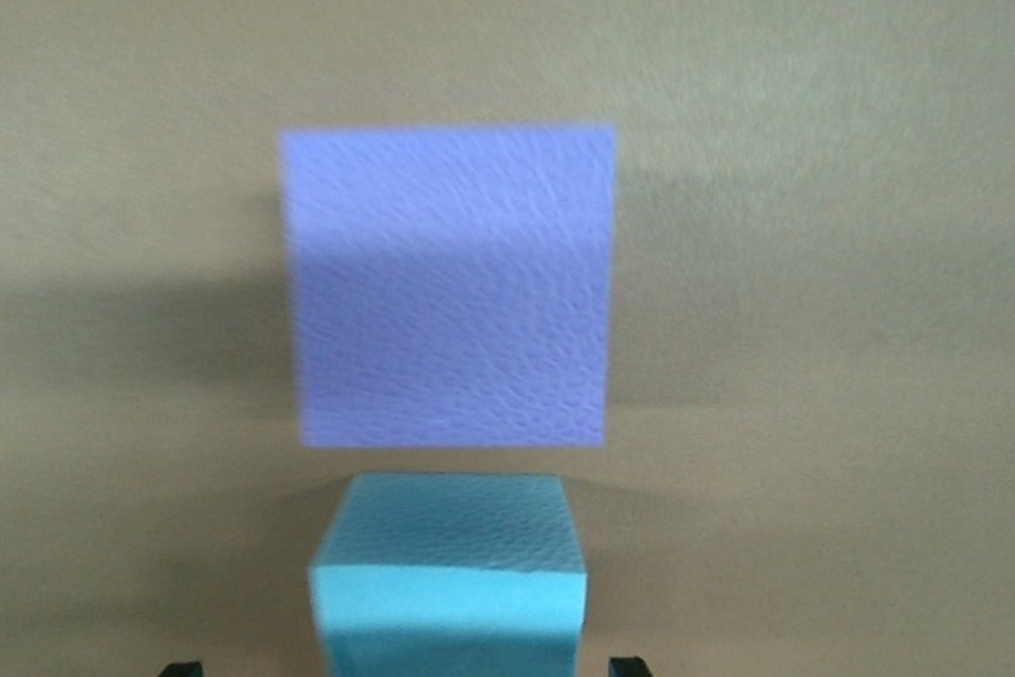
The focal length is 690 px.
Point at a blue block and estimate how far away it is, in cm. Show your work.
Pixel: (446, 575)
Edges: (321, 633), (579, 639)
Span in pixels = sqrt((579 - 321)**2 + (639 - 633)**2) = 258 px
Actual span ~ 5.7 cm
Distance from the camera = focal length * actual span / span in pixels = 690 * 5.7 / 258 = 15.2 cm
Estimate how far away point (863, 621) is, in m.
0.209
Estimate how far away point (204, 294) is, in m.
0.190
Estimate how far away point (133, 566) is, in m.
0.215
